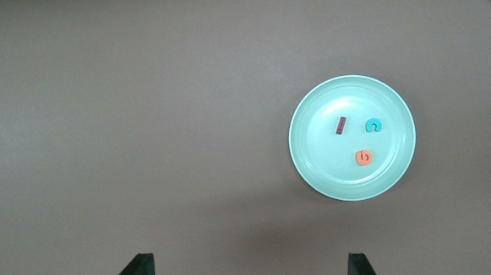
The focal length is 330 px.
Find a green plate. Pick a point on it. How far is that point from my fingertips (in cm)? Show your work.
Where the fingertips would meet: pixel (252, 260), depth ~ 16.4 cm
Green plate: pixel (335, 163), depth ~ 52.9 cm
Ahead = object depth - fingertip depth = 52.9 - 16.4 = 36.5 cm
Right of the fingertips ~ 11.0 cm
Down from the fingertips ~ -2.0 cm
Distance = sqrt(ahead**2 + right**2 + down**2) = sqrt(36.5**2 + 11.0**2 + (-2.0)**2) = 38.2 cm
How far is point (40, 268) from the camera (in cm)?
56.2
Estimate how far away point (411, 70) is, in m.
0.527
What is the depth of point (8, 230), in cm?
56.1
